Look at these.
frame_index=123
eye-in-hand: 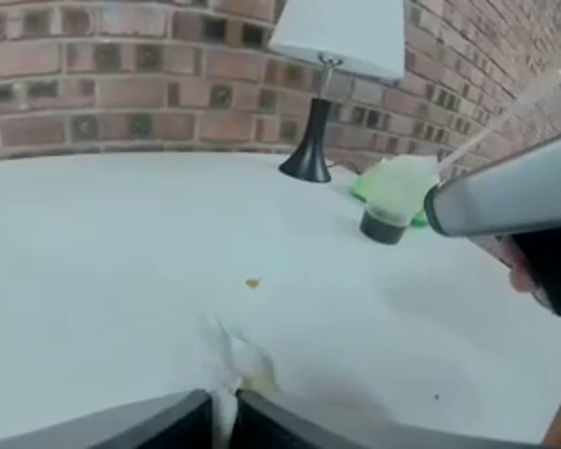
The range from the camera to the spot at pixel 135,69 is 16.4 inches.
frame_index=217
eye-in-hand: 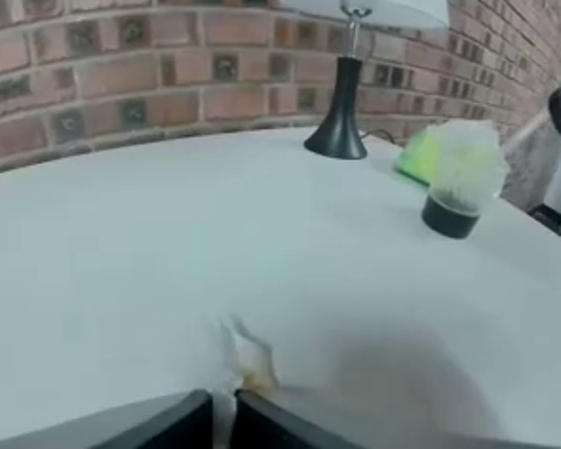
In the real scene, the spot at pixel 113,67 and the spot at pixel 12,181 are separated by 8.3 inches, point to point.
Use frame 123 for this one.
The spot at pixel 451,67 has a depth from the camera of 32.5 inches.
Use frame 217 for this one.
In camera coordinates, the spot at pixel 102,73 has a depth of 13.0 inches.
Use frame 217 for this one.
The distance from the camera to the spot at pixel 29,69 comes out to 10.6 inches.
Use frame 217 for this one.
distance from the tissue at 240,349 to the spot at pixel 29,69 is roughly 17.1 inches
